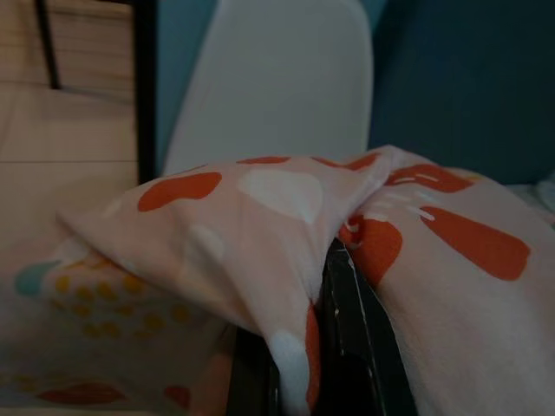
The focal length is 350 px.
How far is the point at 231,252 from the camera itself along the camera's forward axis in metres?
0.073

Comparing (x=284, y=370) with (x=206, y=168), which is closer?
(x=284, y=370)

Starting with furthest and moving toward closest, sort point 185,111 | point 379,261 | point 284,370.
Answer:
point 185,111 → point 379,261 → point 284,370

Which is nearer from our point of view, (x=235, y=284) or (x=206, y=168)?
(x=235, y=284)

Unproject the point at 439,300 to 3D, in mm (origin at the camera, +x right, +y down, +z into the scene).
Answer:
(35, 20, 78)

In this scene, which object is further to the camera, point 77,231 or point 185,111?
point 185,111

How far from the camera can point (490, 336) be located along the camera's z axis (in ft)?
0.236

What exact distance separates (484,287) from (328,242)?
1.45 inches

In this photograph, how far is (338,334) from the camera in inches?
2.58

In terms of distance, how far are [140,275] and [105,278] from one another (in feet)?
0.047

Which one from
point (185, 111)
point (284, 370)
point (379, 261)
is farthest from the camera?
point (185, 111)

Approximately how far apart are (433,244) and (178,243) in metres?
0.064

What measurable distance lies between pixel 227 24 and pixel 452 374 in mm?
596

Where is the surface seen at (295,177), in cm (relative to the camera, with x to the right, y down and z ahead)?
(0.4, -0.9, 10.1)

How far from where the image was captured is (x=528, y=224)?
104mm

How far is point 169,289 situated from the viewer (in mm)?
85

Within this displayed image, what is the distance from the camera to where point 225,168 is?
0.105m

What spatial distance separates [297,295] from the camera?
2.77 inches

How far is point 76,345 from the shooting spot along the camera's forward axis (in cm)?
11.9

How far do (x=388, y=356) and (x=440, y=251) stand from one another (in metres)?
0.036

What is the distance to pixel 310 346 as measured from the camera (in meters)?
0.066

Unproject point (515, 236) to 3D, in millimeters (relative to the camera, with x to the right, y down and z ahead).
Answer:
(67, 8, 99)

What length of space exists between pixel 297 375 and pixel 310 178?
0.057m
